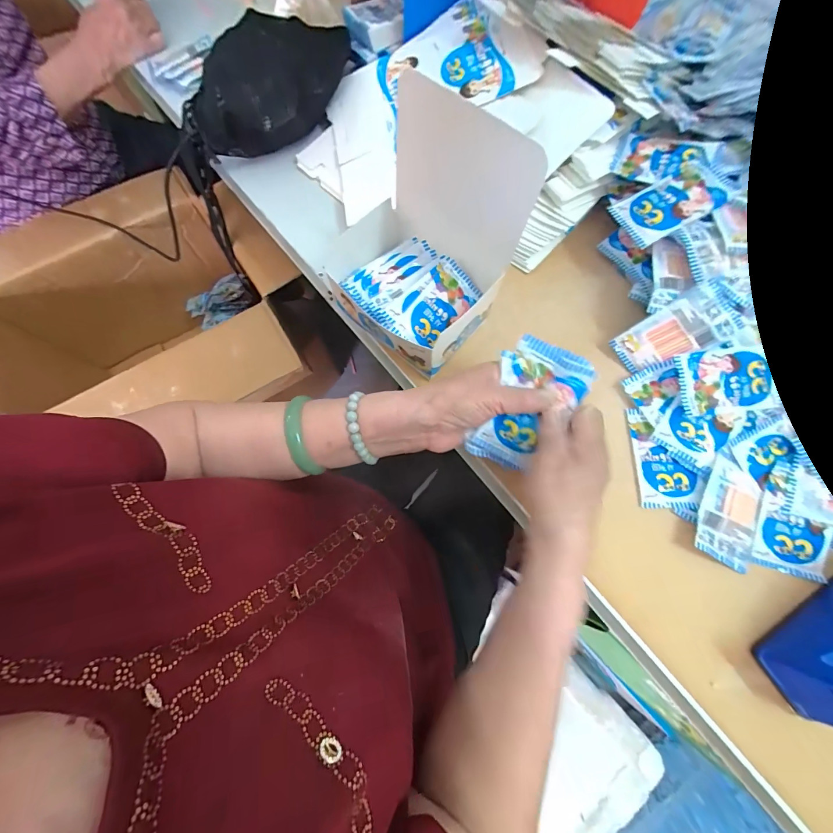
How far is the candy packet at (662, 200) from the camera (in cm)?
37.3
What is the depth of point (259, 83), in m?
0.410
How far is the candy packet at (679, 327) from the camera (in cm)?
36.9
